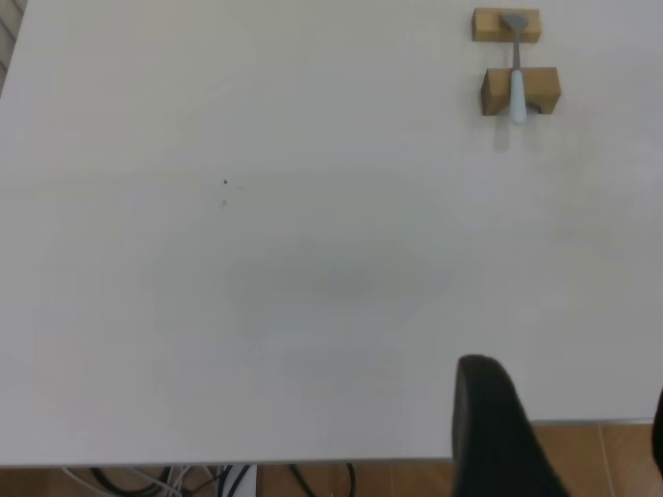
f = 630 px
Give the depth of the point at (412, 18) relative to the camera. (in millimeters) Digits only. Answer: 632
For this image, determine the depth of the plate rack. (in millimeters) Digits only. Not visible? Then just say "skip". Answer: skip
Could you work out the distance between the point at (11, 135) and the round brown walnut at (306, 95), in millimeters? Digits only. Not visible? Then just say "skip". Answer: skip
